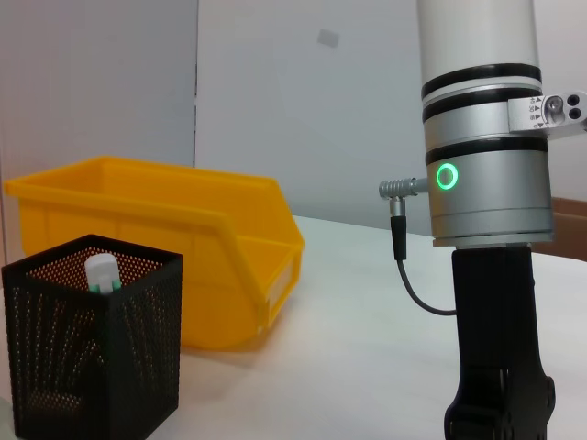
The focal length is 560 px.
Prompt: how far between pixel (235, 217) and pixel (304, 66)
I need it in mm. Tell me briefly.
Response: That's roughly 387 millimetres.

Prompt: In terms of distance from the camera, does pixel (304, 66) exceed pixel (128, 351)?
Response: yes

Prompt: Need depth of pixel (83, 53) from the camera. I need it in mm. Tell me briefly.
Response: Pixel (83, 53) sits about 598 millimetres away.

Prompt: Has pixel (235, 217) got more than 400 millimetres of space between it and the camera?
Response: yes

Prompt: For pixel (564, 232) and pixel (272, 368), which is farther from the camera? Tell me briefly.
Response: Pixel (564, 232) sits farther back.

